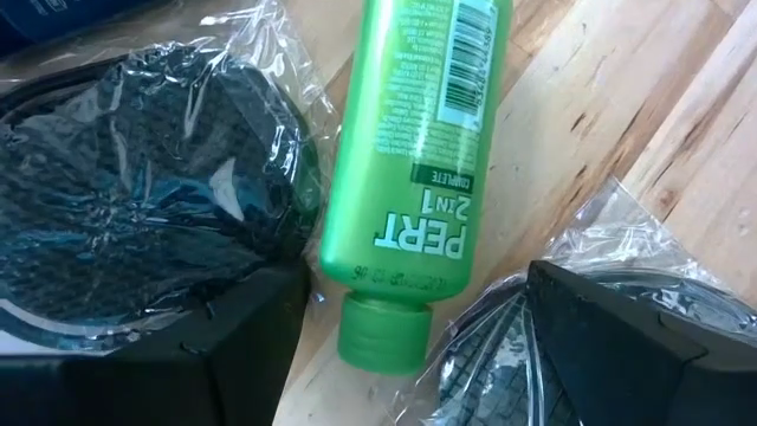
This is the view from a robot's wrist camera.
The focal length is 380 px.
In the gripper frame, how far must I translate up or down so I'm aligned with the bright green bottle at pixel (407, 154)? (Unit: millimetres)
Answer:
41mm up in the tool frame.
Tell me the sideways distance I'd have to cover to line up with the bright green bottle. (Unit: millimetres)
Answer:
I'd say 5mm left.
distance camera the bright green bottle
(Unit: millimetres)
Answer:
Depth: 75mm.
